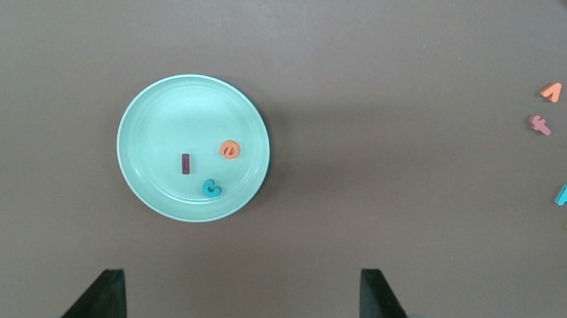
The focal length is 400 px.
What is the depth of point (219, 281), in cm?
57.8
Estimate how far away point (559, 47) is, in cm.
51.2
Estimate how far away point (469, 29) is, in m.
0.508
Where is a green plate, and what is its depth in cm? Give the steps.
Pixel: (187, 113)
Opposite edges: (117, 148), (268, 148)
Apparent size = 268 - 117 = 151 px
Actual size ≈ 19.6 cm
Distance = focal length · actual size / apparent size = 400 · 19.6 / 151 = 51.9 cm
